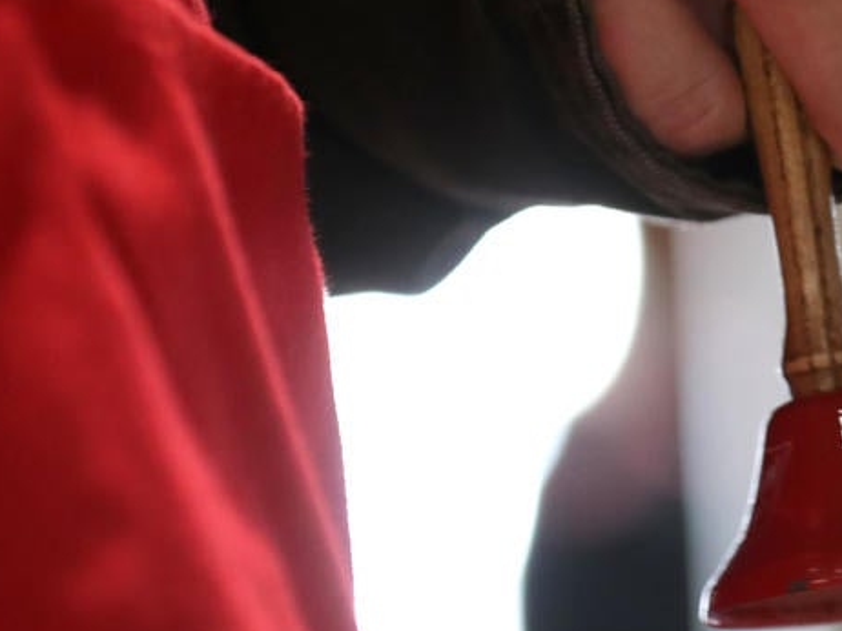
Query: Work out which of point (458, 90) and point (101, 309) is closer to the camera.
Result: point (101, 309)
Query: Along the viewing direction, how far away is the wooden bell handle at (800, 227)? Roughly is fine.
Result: 458 millimetres
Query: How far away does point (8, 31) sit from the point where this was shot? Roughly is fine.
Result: 294 millimetres
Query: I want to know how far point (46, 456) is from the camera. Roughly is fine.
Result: 287 millimetres
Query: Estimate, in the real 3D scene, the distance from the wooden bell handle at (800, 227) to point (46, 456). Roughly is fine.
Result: 203 millimetres
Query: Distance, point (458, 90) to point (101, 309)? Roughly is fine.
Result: 197 millimetres
